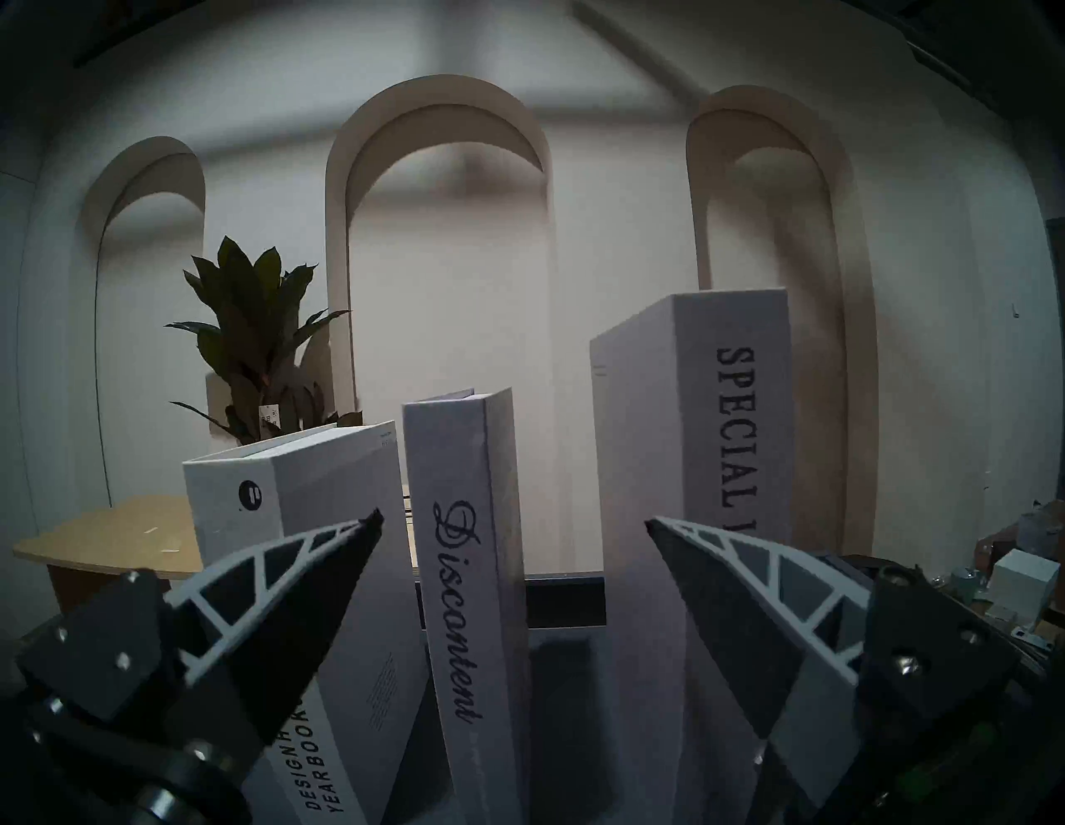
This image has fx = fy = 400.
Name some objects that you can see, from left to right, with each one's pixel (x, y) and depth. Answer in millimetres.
1. green potted plant: [256, 337]; 1127 mm
2. white box: [338, 757]; 164 mm
3. white box: [462, 477]; 142 mm
4. white box: [692, 393]; 128 mm

